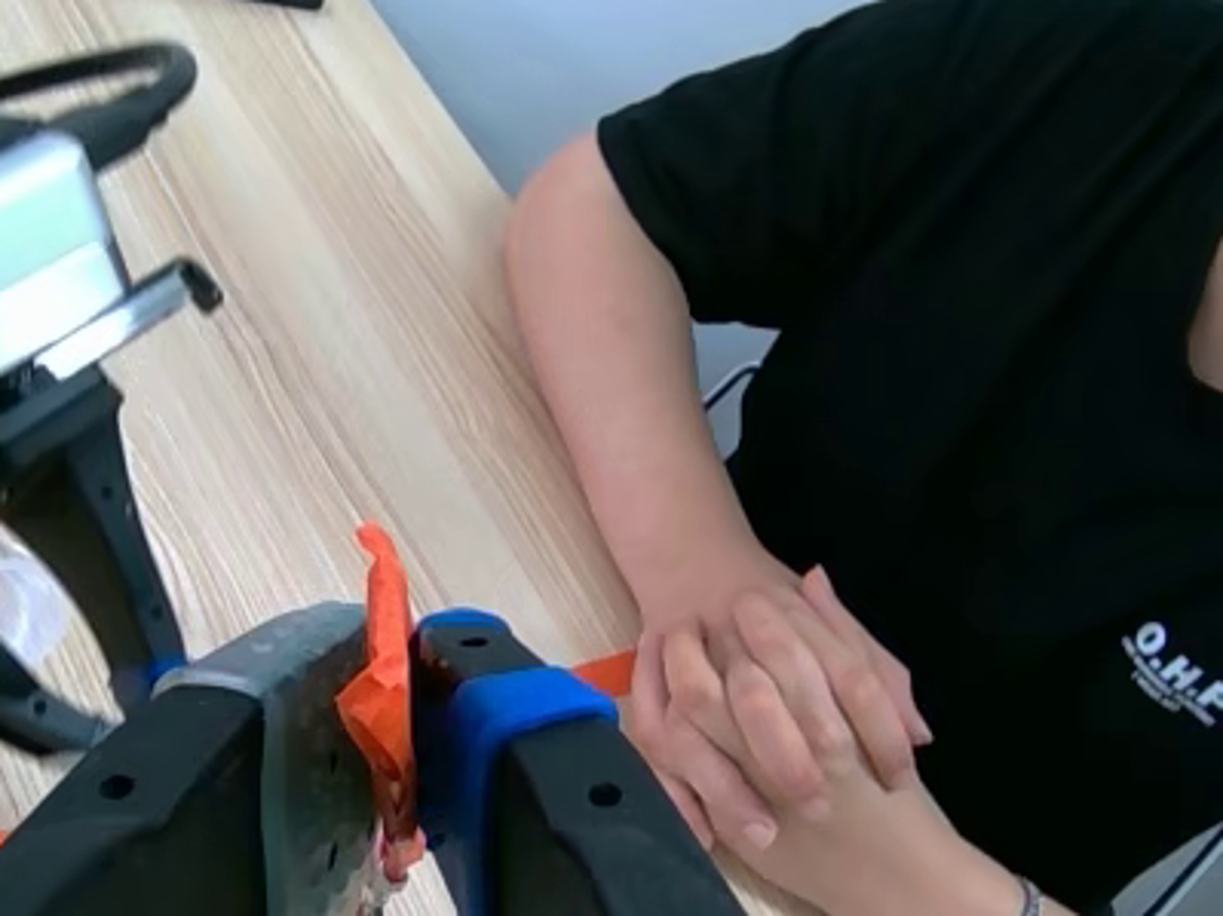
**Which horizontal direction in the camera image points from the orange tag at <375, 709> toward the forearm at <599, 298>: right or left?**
right

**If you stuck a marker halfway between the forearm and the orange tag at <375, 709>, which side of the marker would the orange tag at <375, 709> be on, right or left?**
left

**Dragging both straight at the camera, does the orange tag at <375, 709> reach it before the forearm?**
yes

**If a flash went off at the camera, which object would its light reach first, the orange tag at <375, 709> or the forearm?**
the orange tag

